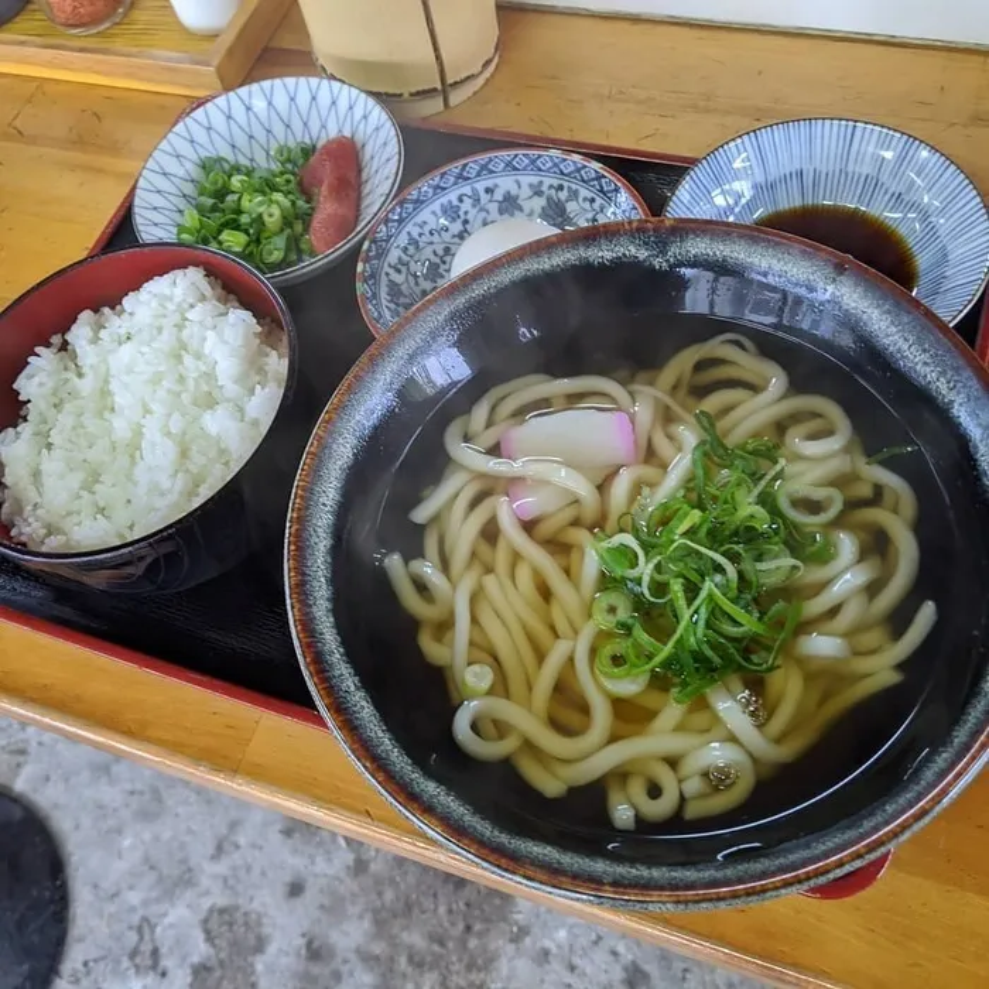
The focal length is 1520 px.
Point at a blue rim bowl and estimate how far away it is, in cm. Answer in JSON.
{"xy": [471, 208], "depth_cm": 56.3}
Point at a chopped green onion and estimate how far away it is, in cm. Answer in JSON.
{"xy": [708, 571], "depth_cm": 42.6}
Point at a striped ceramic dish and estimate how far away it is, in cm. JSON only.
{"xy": [255, 147], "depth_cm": 60.2}
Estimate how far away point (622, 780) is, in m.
0.426
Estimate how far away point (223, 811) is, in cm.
70.6
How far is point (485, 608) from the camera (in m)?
0.458
